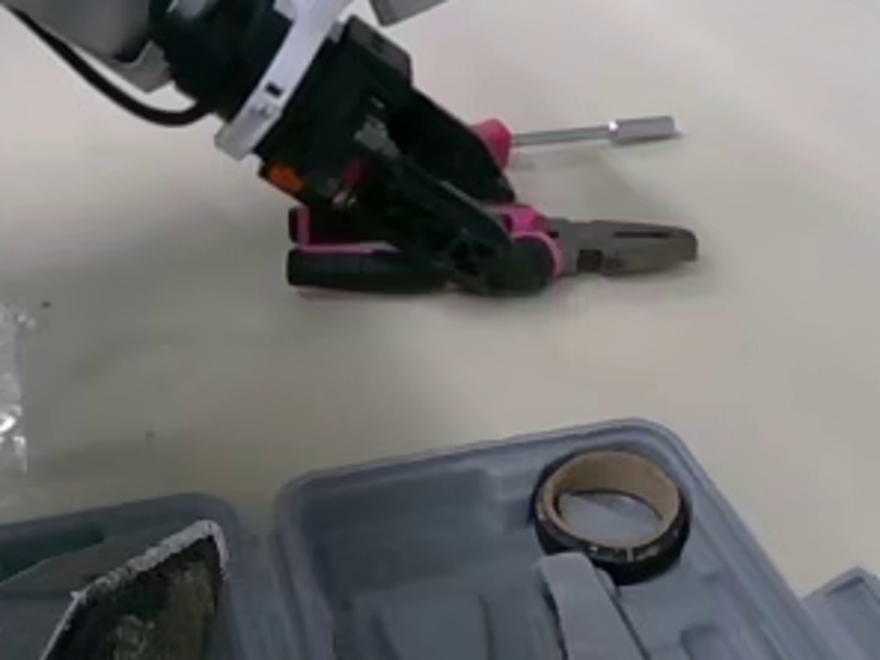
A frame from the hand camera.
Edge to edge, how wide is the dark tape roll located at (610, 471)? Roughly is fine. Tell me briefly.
Just about 43 mm.
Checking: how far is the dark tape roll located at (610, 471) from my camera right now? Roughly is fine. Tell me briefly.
336 mm, roughly.
